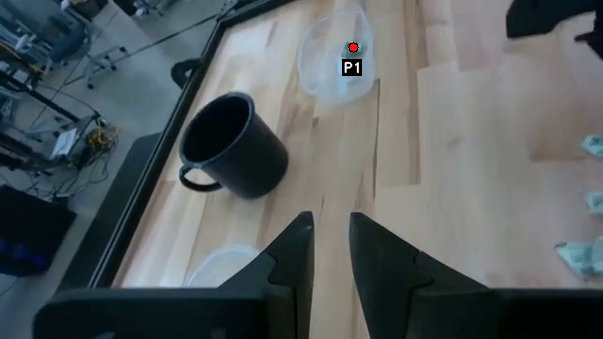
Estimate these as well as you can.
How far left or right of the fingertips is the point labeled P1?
58 millimetres to the right.

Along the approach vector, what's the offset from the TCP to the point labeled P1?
365 millimetres.

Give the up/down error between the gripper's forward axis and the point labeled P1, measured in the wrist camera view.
74 millimetres up.

